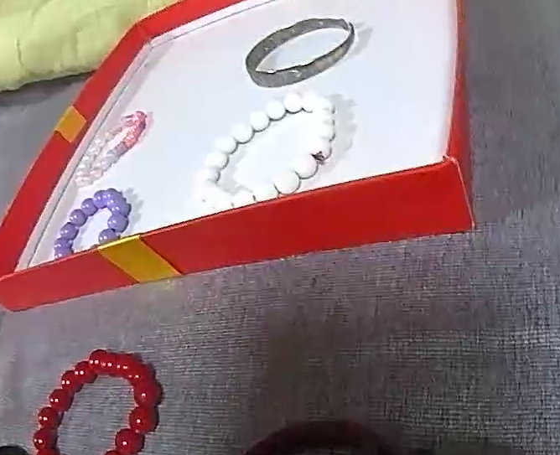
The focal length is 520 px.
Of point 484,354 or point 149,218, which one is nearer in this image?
point 484,354

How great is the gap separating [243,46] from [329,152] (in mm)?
161

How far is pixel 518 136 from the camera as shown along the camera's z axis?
17.9 centimetres

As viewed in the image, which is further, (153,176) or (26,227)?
(26,227)

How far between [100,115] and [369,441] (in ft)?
1.06

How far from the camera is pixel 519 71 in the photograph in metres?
0.20

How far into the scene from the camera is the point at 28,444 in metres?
0.19

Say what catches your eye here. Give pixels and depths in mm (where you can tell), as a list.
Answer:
- red box (241, 250): 187 mm
- silver bangle (300, 50)
- red bead bracelet (98, 420)
- white bead bracelet (268, 150)

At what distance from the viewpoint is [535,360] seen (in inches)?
4.71

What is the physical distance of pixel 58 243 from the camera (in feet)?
0.88

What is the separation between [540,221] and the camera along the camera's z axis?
0.15 metres

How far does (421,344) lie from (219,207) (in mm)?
108

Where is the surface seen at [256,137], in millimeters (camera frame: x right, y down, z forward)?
(-12, -42, 240)

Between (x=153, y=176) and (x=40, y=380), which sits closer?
(x=40, y=380)

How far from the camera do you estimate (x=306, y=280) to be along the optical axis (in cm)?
17.4

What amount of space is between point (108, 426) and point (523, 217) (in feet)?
0.54

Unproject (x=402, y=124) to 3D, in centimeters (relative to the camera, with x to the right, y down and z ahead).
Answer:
(4.8, -4.3, 20.2)

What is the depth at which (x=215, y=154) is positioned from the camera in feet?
0.77
